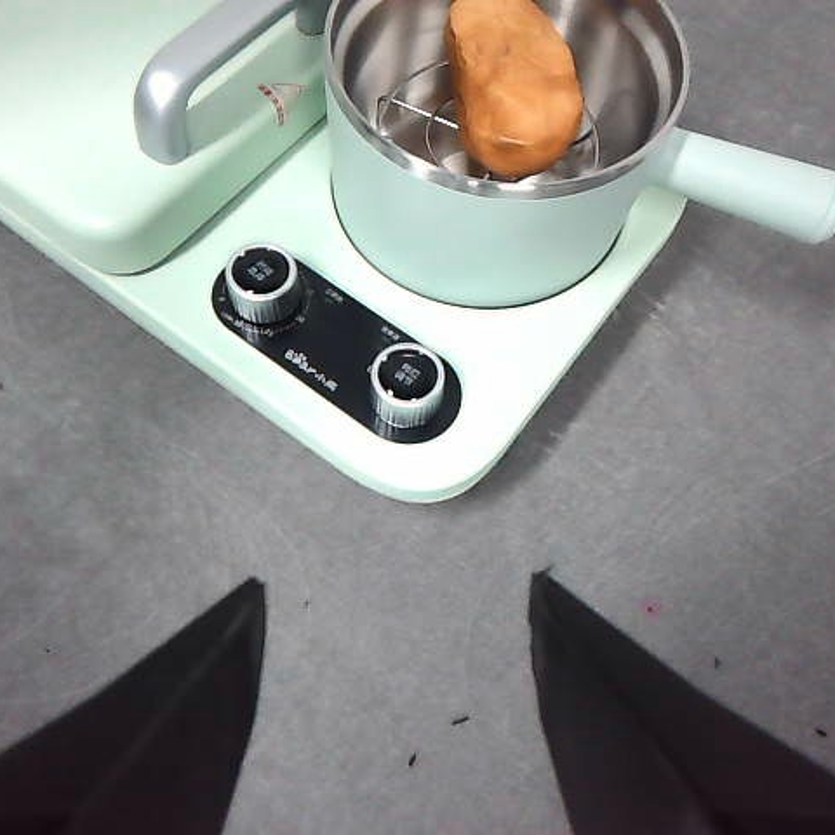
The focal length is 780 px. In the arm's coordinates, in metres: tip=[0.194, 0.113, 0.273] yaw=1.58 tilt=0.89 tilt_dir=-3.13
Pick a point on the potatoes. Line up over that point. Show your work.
Potatoes: pixel (515, 82)
Going straight down, the gripper lands at: (392, 770)
Offset right in the picture ~ 0.050 m
Offset up in the picture ~ 0.254 m
Picture right, in the arm's axes = (cos(yaw), sin(yaw)) = (cos(1.58), sin(1.58)) = (-0.009, 1.000)
Picture up, in the arm's axes = (-sin(yaw), cos(yaw)) = (-1.000, -0.009)
Move = offset right * picture right + offset up * picture up = 0.050 * (-0.009, 1.000) + 0.254 * (-1.000, -0.009) = (-0.254, 0.048) m
Goal = tip + move = (0.194, 0.113) + (-0.254, 0.048) = (-0.060, 0.161) m
Length of the move = sqrt((-0.254)**2 + 0.048**2) = 0.258 m
Lined up before the move (within 0.02 m)? 0.258 >= 0.02, so no
